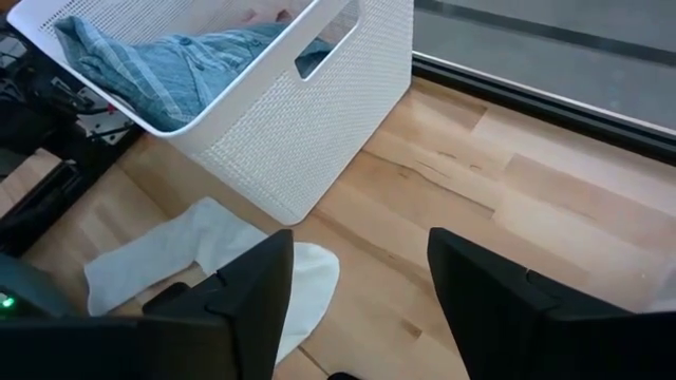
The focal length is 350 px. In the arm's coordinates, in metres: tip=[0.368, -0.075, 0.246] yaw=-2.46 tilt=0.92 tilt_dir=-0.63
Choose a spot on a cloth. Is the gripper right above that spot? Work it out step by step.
Cloth: pixel (170, 74)
Going straight down, the gripper lands at: (435, 339)
Gap right in the image ≈ -0.184 m
Gap up in the image ≈ 0.199 m
Image right, in the arm's axes = (cos(yaw), sin(yaw)) = (cos(-2.46), sin(-2.46)) = (-0.777, -0.630)
Image up, in the arm's axes = (-sin(yaw), cos(yaw)) = (0.630, -0.777)
Move = gap right × image right + gap up × image up = -0.184 × (-0.777, -0.630) + 0.199 × (0.630, -0.777) = (0.268, -0.039) m
Goal = tip + move = (0.368, -0.075) + (0.268, -0.039) = (0.636, -0.114) m
Distance to move = √(0.268² + (-0.039)²) = 0.271 m
Lined up (within 0.02 m)? 0.271 ≥ 0.02, so no
